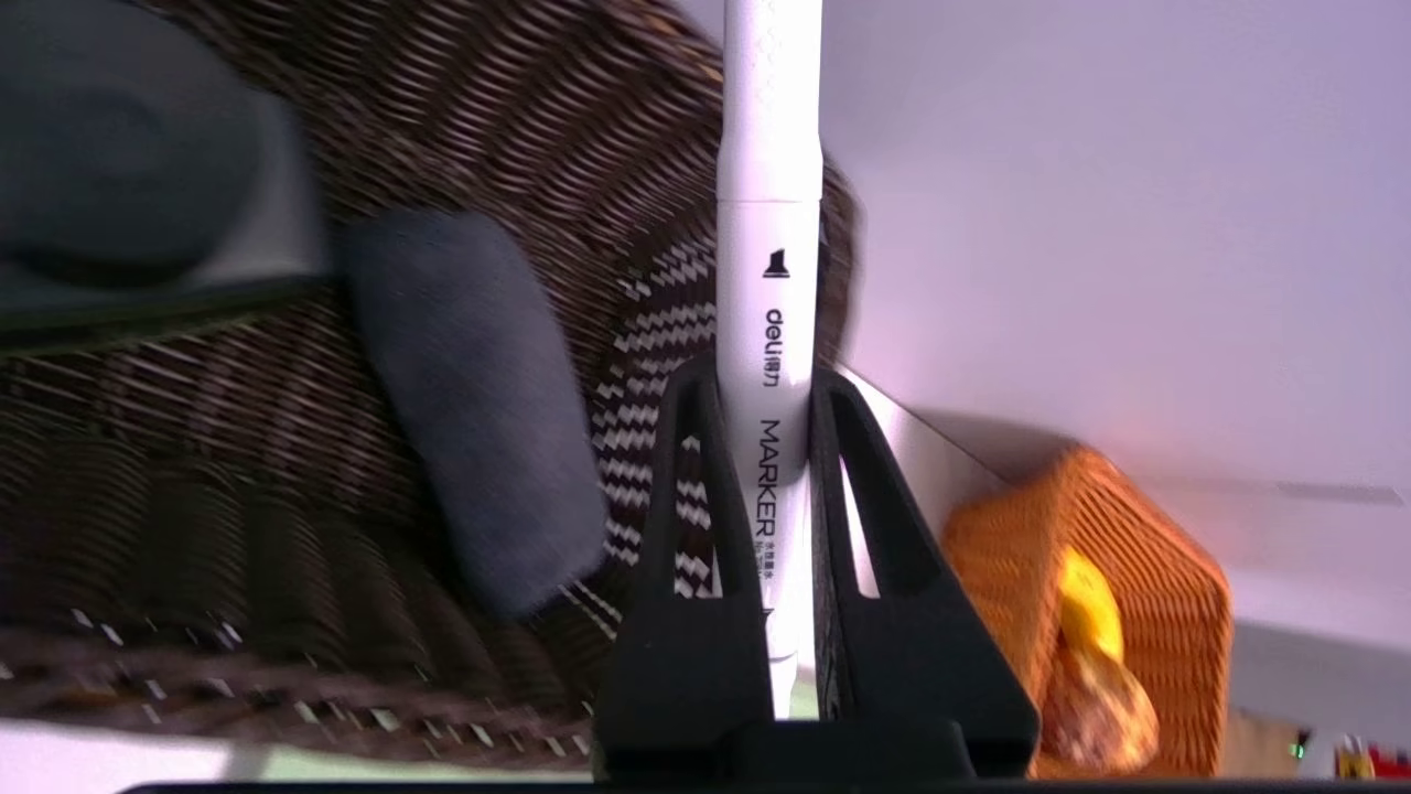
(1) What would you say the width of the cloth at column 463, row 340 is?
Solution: About 2.1 inches
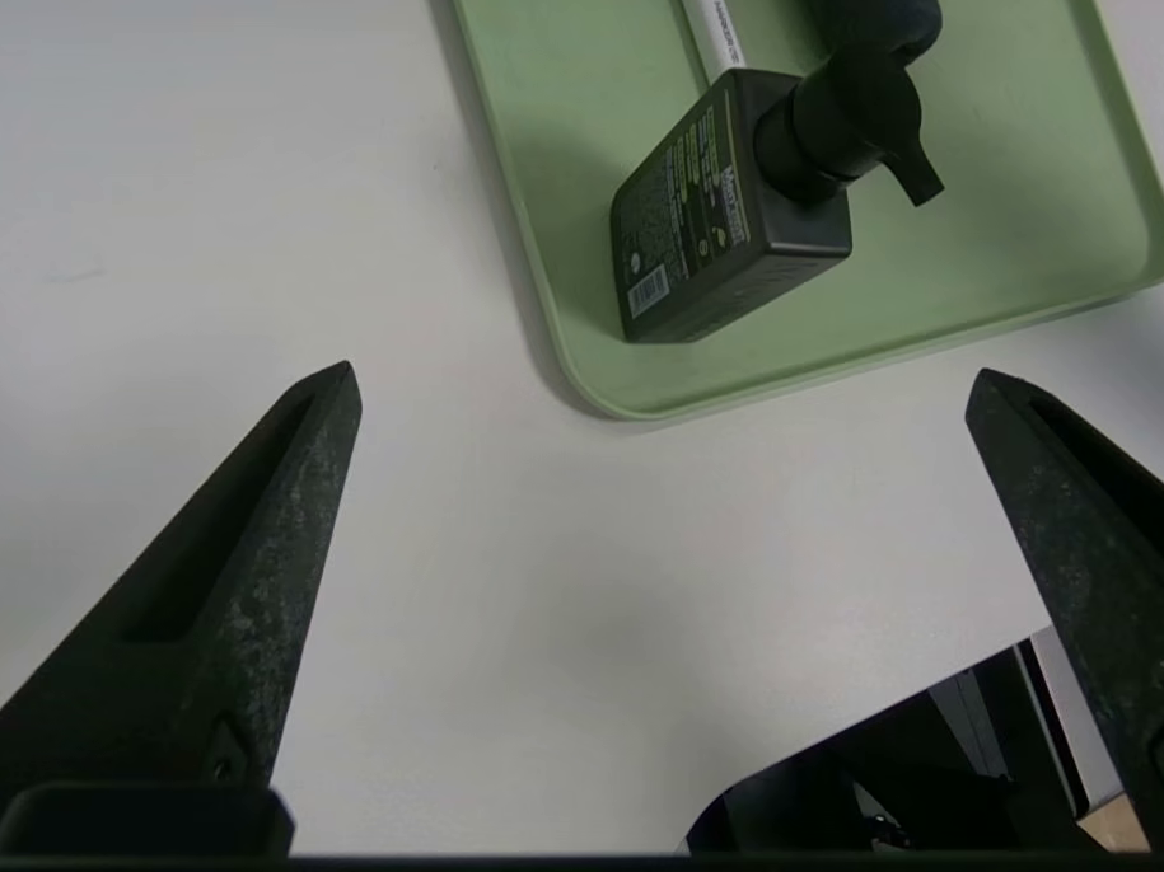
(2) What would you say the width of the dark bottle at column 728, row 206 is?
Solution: About 2.6 inches
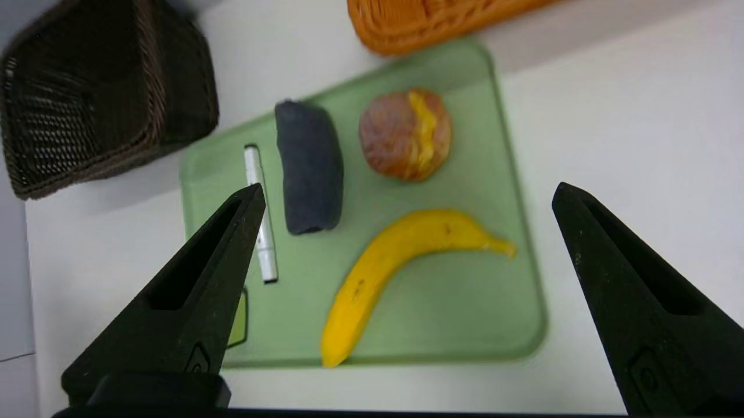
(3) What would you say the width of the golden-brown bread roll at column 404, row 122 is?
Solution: About 2.9 inches
